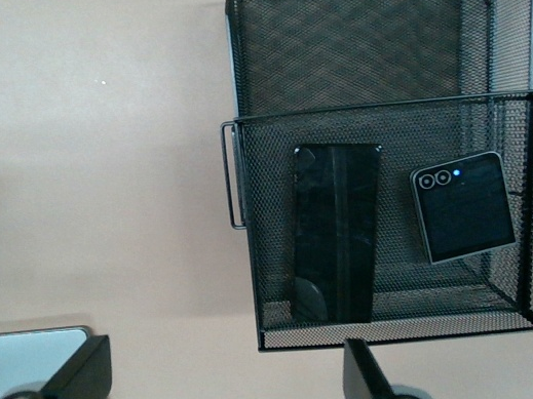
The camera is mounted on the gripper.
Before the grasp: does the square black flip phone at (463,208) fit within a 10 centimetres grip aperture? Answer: yep
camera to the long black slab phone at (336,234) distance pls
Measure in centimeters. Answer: 33.2
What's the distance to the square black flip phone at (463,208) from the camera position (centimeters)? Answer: 32.6
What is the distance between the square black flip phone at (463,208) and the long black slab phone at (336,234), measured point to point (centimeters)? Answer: 10.7
